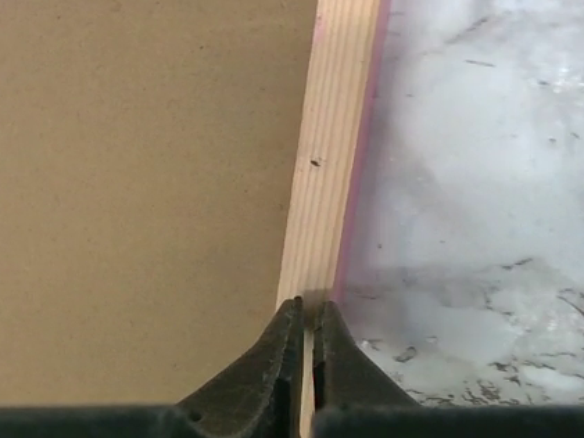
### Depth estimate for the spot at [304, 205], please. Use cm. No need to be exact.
approx. 16 centimetres

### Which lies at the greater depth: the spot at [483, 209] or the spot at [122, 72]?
the spot at [122, 72]

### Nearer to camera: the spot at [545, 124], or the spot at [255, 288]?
the spot at [545, 124]

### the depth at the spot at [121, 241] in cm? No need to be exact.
approx. 19 centimetres

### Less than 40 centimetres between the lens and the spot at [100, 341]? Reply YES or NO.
YES

